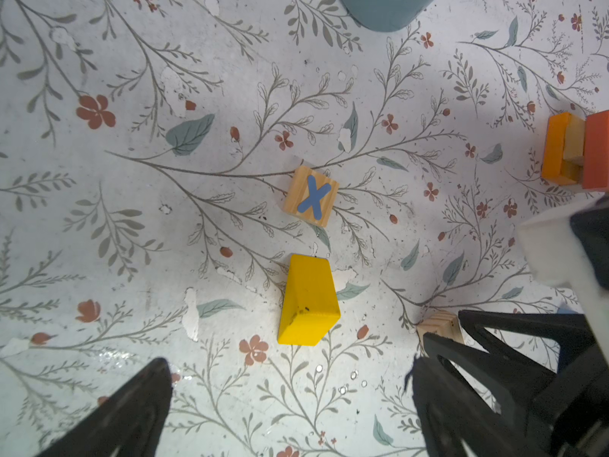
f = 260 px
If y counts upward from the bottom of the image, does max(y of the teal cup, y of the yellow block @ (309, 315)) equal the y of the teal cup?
yes

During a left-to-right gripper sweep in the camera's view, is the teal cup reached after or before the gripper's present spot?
after

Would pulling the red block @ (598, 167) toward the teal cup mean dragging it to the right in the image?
no

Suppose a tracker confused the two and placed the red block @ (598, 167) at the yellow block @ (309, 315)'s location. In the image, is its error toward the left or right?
left

